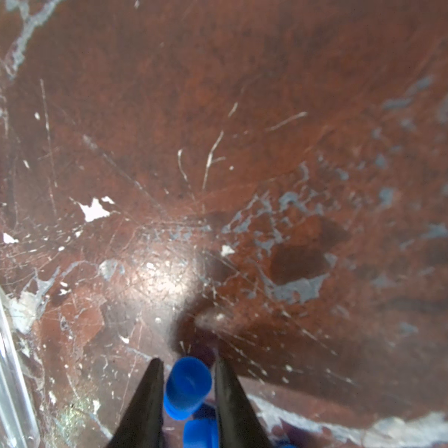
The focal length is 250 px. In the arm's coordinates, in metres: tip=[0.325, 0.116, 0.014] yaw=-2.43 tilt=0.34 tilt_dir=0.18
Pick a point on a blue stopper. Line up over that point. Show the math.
Blue stopper: pixel (187, 384)
Spot straight below the gripper: (191, 361)
Error right in the image ≈ 0.000 m
Error up in the image ≈ -0.005 m
Image right, in the arm's axes = (cos(yaw), sin(yaw)) = (cos(-2.43), sin(-2.43)) = (-0.757, -0.653)
Image up, in the arm's axes = (-sin(yaw), cos(yaw)) = (0.653, -0.757)
Move = error right × image right + error up × image up = 0.000 × (-0.757, -0.653) + (-0.005) × (0.653, -0.757) = (-0.003, 0.004) m
New position = tip + move = (0.325, 0.116) + (-0.003, 0.004) = (0.322, 0.120) m
Distance to move = √((-0.003)² + 0.004²) = 0.005 m
Lined up to begin with (within 0.02 m)? 0.005 < 0.02, so yes
